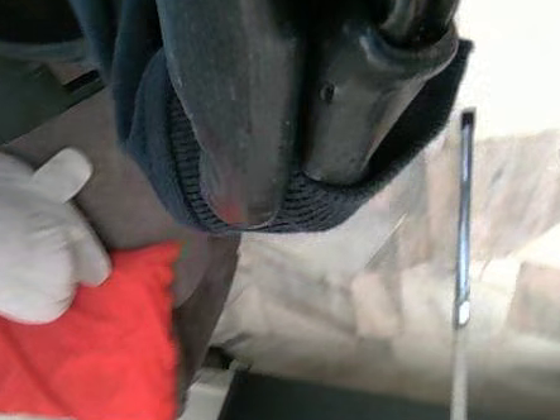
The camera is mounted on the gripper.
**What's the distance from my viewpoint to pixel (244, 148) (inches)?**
2.6 inches

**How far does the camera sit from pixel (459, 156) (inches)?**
37.9 inches

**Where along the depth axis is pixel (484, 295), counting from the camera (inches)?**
46.3 inches

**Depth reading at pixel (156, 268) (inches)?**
30.5 inches

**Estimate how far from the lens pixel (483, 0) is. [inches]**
31.3 inches

